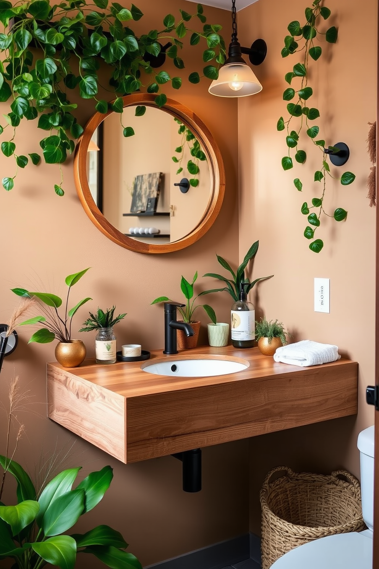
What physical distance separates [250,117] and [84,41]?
804 millimetres

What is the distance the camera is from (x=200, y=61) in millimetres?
2250

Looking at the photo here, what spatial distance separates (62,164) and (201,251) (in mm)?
686

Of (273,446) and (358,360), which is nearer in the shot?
(358,360)

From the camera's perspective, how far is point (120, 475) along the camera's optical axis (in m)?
2.05

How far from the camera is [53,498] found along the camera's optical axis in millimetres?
1573

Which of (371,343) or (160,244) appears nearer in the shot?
(371,343)

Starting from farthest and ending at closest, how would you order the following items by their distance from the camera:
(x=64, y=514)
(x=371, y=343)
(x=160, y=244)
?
(x=160, y=244), (x=371, y=343), (x=64, y=514)

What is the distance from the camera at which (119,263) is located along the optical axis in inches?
82.1

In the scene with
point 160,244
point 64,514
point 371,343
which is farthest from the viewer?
point 160,244

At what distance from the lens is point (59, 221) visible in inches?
76.8

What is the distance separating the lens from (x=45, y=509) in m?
1.56

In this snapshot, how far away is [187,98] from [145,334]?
3.21 ft

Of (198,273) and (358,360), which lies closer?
(358,360)

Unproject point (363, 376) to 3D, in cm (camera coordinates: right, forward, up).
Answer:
(60, 188, -32)

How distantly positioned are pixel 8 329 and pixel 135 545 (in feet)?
3.29

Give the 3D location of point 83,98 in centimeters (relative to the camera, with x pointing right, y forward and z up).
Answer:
(-38, 196, 67)

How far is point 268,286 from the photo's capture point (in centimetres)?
229

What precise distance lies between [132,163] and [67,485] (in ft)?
3.85

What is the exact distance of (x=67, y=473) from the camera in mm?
1602

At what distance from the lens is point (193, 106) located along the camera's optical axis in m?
2.25

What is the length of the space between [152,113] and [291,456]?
1.48 meters

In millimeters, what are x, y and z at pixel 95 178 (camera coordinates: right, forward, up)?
(-346, 1995, 391)
